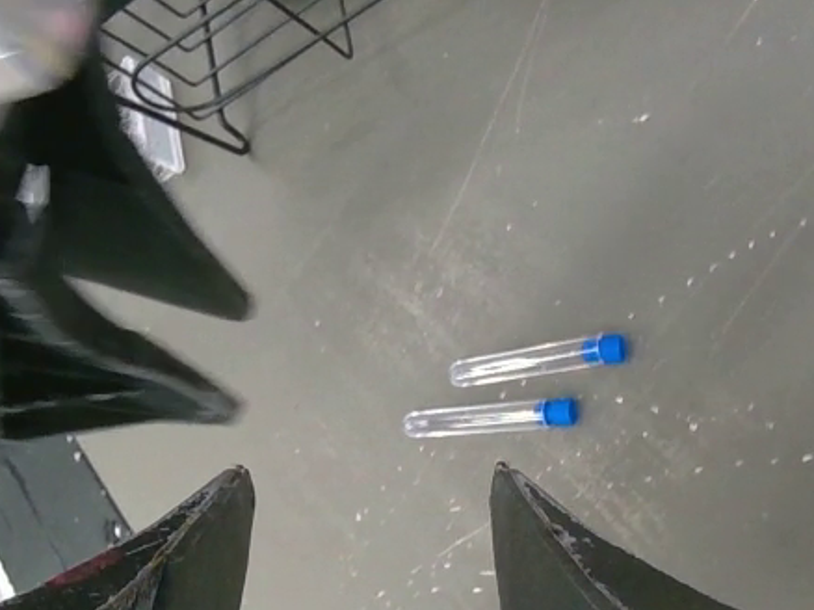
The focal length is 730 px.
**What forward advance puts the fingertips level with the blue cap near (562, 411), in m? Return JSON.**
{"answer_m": 0.119}

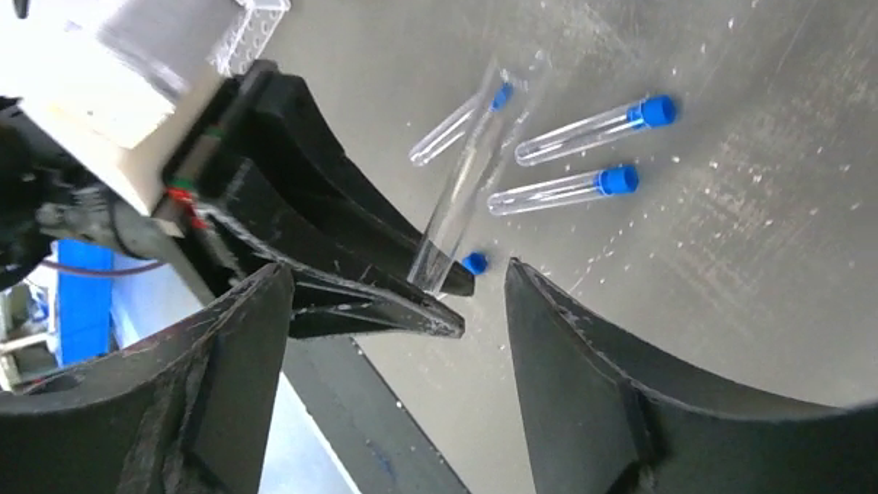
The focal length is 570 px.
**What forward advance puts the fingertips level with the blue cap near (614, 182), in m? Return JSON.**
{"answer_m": 0.092}

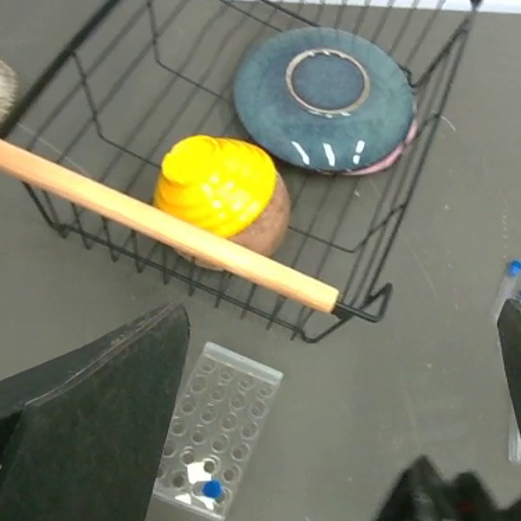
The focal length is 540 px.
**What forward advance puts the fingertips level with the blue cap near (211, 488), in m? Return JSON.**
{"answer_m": 0.052}

